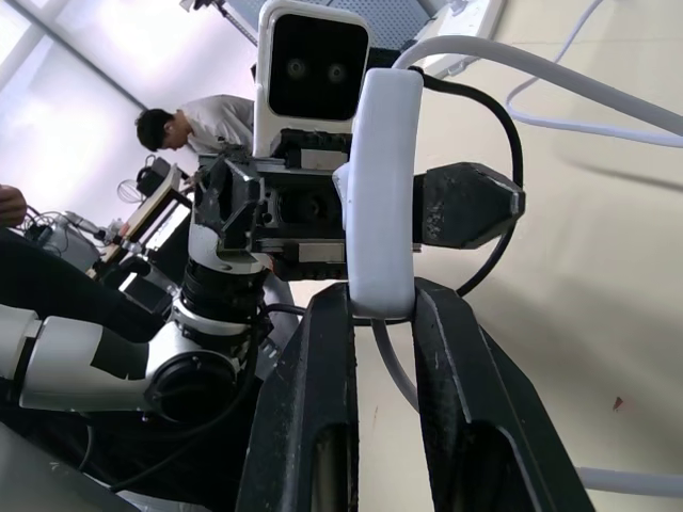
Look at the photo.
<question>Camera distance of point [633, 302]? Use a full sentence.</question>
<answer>Along the camera's viewing axis, point [633, 302] is 0.221 m out.</answer>
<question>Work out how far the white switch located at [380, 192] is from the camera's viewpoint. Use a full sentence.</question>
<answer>Seen from the camera, the white switch located at [380, 192] lies at a depth of 0.087 m.</answer>
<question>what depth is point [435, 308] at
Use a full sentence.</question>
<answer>The estimated depth of point [435, 308] from the camera is 0.077 m.</answer>
